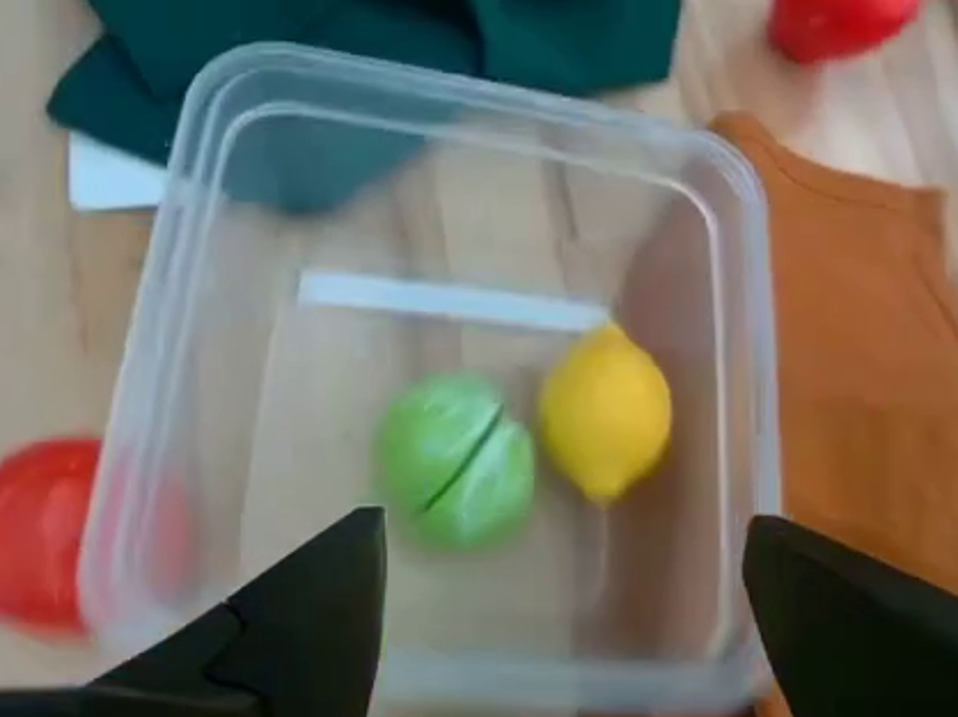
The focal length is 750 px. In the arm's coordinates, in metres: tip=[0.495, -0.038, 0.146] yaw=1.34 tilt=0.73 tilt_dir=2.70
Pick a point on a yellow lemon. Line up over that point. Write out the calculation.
Yellow lemon: pixel (606, 413)
Where the gripper would land: (443, 626)
Error right in the picture ≈ 0.042 m
Error up in the picture ≈ 0.060 m
Picture right, in the arm's axes = (cos(yaw), sin(yaw)) = (cos(1.34), sin(1.34)) = (0.229, 0.973)
Picture up, in the arm's axes = (-sin(yaw), cos(yaw)) = (-0.973, 0.229)
Move = error right · picture right + error up · picture up = 0.042 · (0.229, 0.973) + 0.060 · (-0.973, 0.229) = (-0.049, 0.055) m
Target = tip + move = (0.495, -0.038) + (-0.049, 0.055) = (0.446, 0.017) m
Distance to move = √((-0.049)² + 0.055²) = 0.074 m
Already lined up (within 0.02 m)? 0.074 ≥ 0.02, so no
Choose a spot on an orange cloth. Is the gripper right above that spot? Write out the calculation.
Orange cloth: pixel (888, 528)
Where the gripper would land: (443, 626)
Error right in the picture ≈ 0.155 m
Error up in the picture ≈ 0.035 m
Picture right, in the arm's axes = (cos(yaw), sin(yaw)) = (cos(1.34), sin(1.34)) = (0.229, 0.973)
Picture up, in the arm's axes = (-sin(yaw), cos(yaw)) = (-0.973, 0.229)
Move = error right · picture right + error up · picture up = 0.155 · (0.229, 0.973) + 0.035 · (-0.973, 0.229) = (0.001, 0.159) m
Target = tip + move = (0.495, -0.038) + (0.001, 0.159) = (0.496, 0.121) m
Distance to move = √(0.001² + 0.159²) = 0.159 m
Lined up (within 0.02 m)? 0.159 ≥ 0.02, so no
